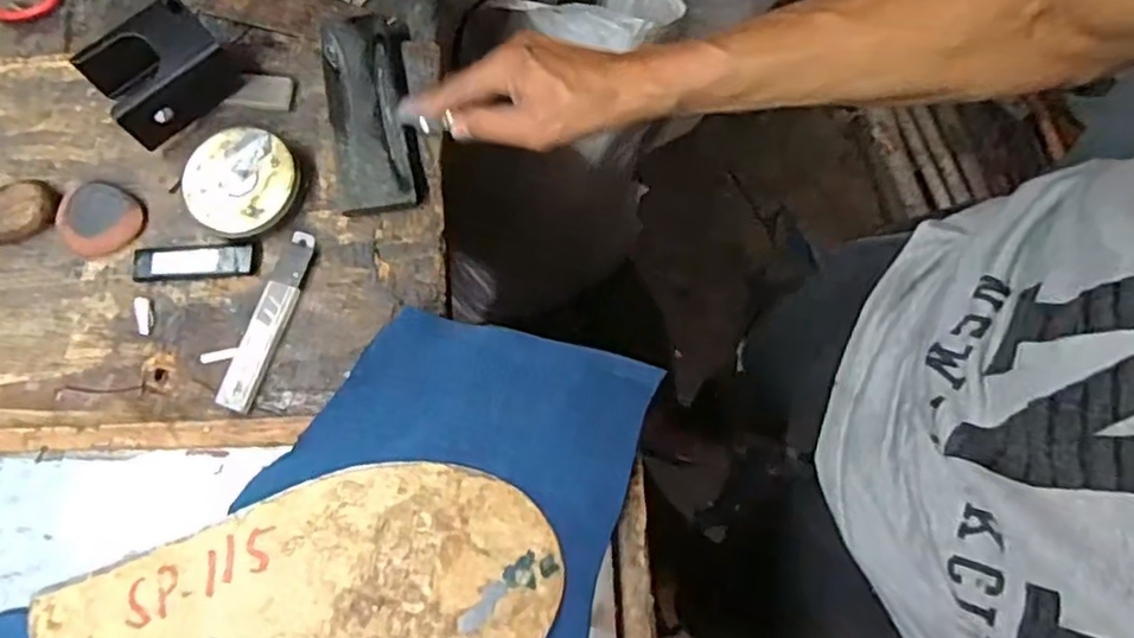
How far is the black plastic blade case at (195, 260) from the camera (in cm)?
49.1
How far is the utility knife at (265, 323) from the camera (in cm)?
48.2
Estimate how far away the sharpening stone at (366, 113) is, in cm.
52.0
